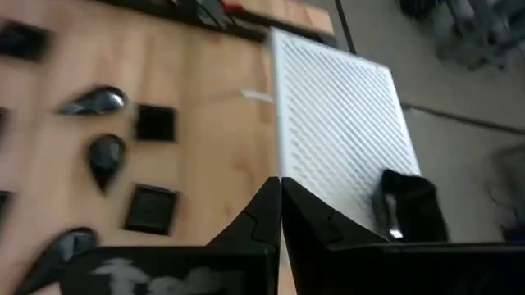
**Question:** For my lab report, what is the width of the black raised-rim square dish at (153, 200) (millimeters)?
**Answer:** 57 mm

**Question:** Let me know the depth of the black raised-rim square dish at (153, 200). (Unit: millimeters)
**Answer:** 372 mm

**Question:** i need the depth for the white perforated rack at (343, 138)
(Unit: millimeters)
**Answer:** 353 mm

